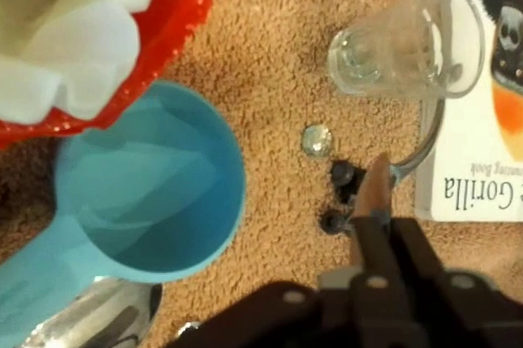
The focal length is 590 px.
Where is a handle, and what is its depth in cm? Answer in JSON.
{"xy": [33, 285], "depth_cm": 18.0}
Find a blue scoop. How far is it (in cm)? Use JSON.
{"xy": [149, 173], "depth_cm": 23.4}
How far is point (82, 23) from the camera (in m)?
0.163
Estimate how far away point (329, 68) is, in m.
0.302
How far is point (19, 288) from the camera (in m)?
0.178
